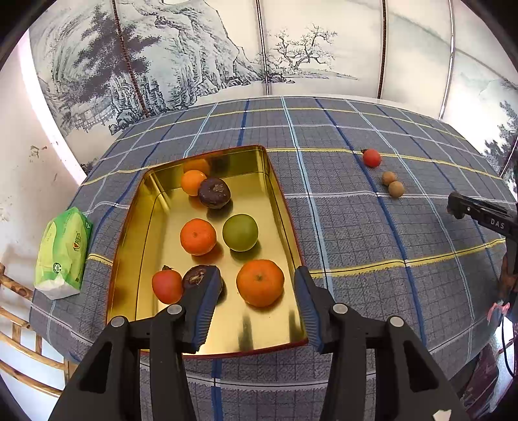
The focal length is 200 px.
the dark brown fruit located at (213, 192)–the green fruit located at (240, 228) distance (centimetres): 7.3
distance from the gold tin tray located at (242, 329) to the red fruit located at (371, 155) (centimetres): 30.2
the gold tin tray vs the red fruit located at (371, 155) closest: gold tin tray
the dark brown fruit located at (213, 192) depth estimate (centimetres): 23.8
object width the dark brown fruit located at (213, 192) (centimetres): 4.1
